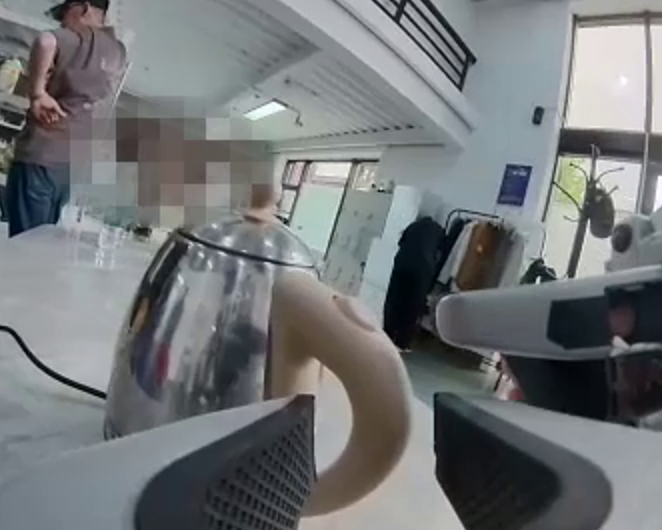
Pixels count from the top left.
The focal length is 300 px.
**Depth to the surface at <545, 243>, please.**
roughly 2419 millimetres

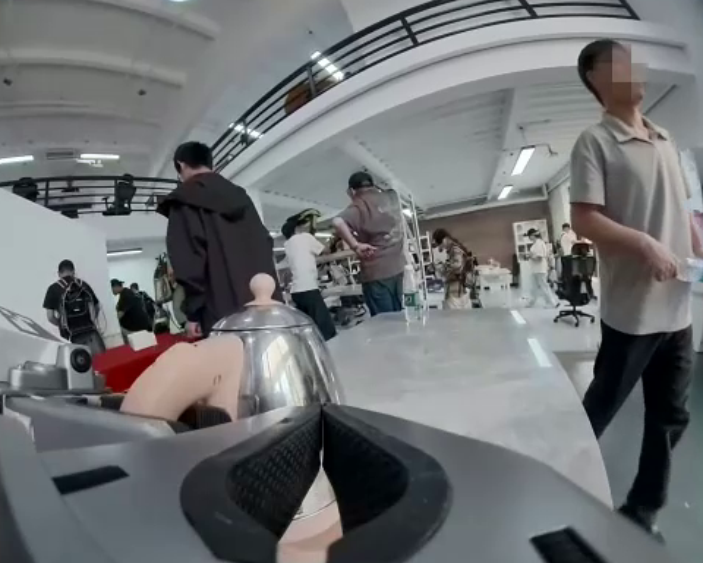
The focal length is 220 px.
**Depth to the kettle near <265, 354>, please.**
roughly 153 millimetres

